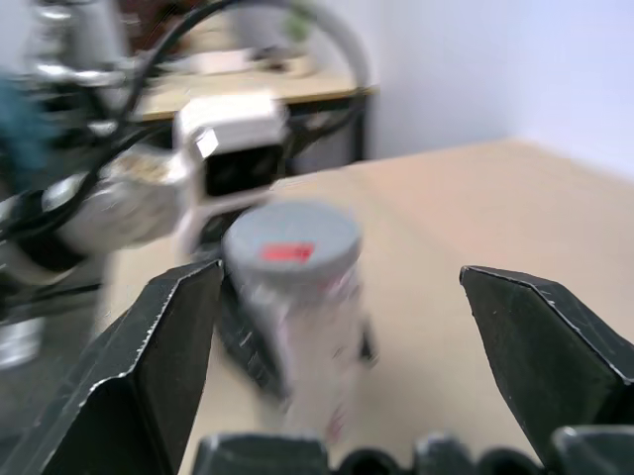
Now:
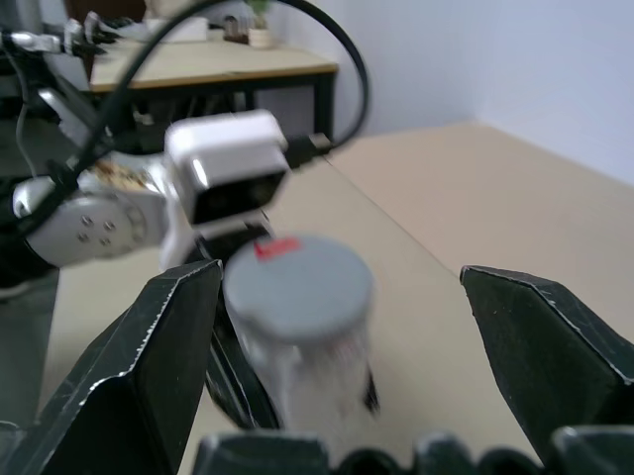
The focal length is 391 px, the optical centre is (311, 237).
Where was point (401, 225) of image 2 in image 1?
[429, 235]
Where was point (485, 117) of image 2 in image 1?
[522, 130]
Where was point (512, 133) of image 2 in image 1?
[551, 145]
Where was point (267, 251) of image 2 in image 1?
moved
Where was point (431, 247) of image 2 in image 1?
[460, 256]
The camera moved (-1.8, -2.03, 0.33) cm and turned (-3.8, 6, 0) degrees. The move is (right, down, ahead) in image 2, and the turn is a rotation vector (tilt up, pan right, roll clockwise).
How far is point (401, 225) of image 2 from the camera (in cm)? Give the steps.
Match in image 1: (429, 235)
Lens distortion: small
Corrected for the turn = (429, 235) rotated by (3.8, -6, 0) degrees = (386, 209)
Shift in y = 209 - 225 = -16 px
Pixels from centre = 209 - 237 = -28 px
Depth = (focal length * move down - pixels from centre * move ahead) / shift = (391 * (-2.03) - (-28) * 0.33) / (-16) = (-793.73 - (-9.24)) / (-16) = -784.49 / (-16) = 49.0 cm
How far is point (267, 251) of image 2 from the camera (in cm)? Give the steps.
Match in image 1: it moved, so can't triangulate
Depth by eye ≈ 16.1 cm
